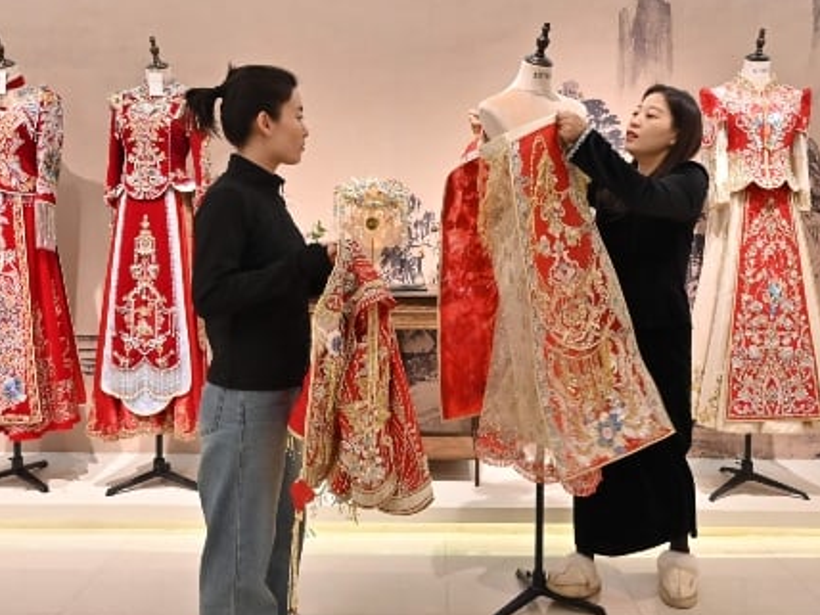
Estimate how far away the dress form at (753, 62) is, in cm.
399.4
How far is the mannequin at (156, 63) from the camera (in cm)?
405.1
